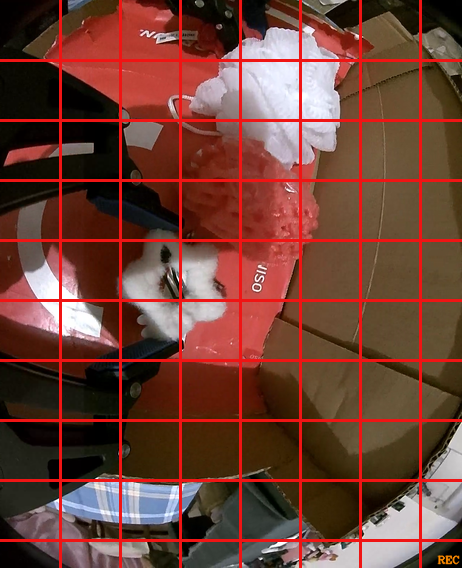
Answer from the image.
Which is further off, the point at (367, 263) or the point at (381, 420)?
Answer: the point at (367, 263)
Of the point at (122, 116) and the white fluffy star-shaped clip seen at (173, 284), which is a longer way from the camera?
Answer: the white fluffy star-shaped clip seen at (173, 284)
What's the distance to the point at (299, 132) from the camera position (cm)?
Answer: 9.4 centimeters
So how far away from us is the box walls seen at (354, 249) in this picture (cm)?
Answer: 11.2 centimeters
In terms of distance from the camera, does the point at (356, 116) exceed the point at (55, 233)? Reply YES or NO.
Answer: YES
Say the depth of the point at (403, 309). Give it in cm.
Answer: 7.8 centimeters
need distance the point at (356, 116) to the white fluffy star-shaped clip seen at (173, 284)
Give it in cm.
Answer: 18.9 centimeters
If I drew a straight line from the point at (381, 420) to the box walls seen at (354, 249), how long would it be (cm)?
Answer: 9.3 centimeters
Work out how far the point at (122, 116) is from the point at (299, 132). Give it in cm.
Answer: 8.7 centimeters
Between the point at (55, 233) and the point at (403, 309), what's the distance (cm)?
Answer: 18.8 centimeters
